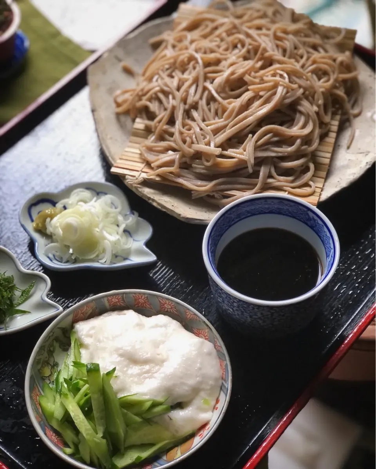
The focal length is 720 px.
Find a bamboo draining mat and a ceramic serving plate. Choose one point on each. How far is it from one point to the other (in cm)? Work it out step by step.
Bamboo draining mat: at (141, 134), depth ≈ 52.7 cm
Ceramic serving plate: at (96, 189), depth ≈ 49.7 cm
Difference in the image plane ≈ 5.1 cm
Depth difference = 52.7 - 49.7 = 3.0 cm
Total distance = √(difference in the image plane² + depth difference²) = √(5.1² + 3.0²) = 5.9 cm
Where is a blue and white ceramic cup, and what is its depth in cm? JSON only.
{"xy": [270, 217], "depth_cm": 44.1}
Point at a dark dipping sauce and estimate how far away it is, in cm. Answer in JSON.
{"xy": [269, 264], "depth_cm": 43.4}
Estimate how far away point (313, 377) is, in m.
0.431
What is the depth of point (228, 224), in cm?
43.3
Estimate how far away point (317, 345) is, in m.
0.442
